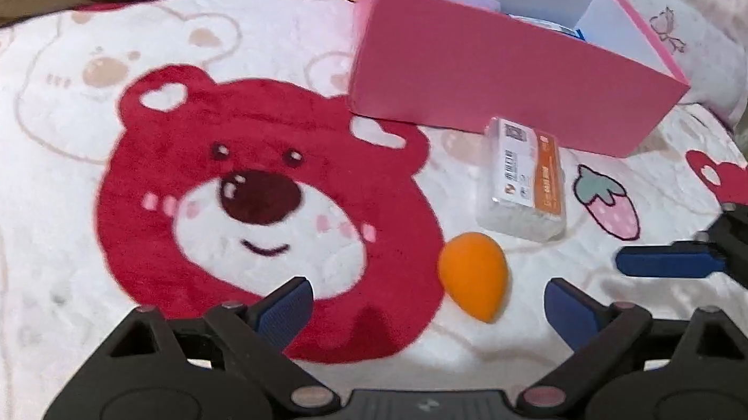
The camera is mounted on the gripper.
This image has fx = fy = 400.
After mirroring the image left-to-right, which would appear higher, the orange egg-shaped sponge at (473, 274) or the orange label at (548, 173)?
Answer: the orange label
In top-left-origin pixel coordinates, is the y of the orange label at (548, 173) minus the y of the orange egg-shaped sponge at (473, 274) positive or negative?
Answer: negative
